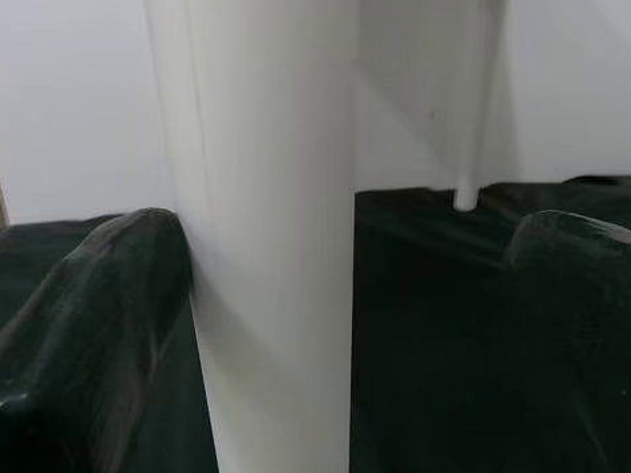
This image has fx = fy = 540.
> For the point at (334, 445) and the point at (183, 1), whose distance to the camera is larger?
point at (334, 445)
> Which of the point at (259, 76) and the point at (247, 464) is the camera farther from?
point at (247, 464)
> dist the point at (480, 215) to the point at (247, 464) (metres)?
0.581
